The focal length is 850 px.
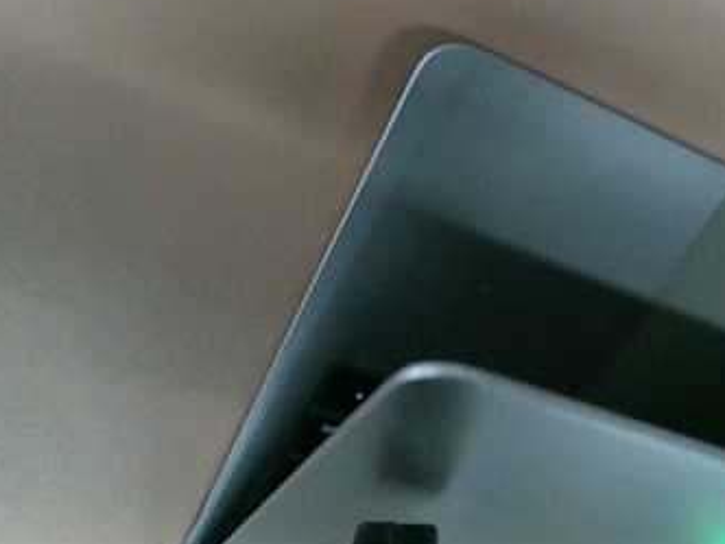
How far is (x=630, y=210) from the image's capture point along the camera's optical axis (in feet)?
0.677

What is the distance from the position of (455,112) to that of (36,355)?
12.9cm

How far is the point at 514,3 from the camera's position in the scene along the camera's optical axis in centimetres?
18.4

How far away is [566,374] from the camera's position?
0.233 meters

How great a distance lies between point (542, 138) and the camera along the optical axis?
19.6 cm

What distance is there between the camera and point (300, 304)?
0.740ft

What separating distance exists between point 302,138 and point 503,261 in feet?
0.193

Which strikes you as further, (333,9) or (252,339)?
(252,339)

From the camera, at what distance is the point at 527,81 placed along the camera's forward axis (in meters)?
0.189

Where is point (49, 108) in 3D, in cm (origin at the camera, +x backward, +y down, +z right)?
(-19.7, -3.7, -7.0)

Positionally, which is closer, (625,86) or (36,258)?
(625,86)

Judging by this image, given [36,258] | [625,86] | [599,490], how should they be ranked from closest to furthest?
[599,490] → [625,86] → [36,258]

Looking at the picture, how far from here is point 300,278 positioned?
0.222 meters

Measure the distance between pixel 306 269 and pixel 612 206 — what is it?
79 millimetres

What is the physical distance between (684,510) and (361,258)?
0.095 metres

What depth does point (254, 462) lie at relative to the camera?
0.818ft

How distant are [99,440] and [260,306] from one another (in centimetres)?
6.6

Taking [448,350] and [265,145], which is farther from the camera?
[448,350]

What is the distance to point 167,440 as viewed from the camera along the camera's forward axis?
250mm

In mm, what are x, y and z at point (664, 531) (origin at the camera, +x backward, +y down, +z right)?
(-180, 57, 66)

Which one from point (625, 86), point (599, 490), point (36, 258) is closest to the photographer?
point (599, 490)

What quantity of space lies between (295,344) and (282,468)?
0.044 metres

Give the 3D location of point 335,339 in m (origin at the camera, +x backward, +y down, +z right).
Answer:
(-0.227, 0.018, -0.007)
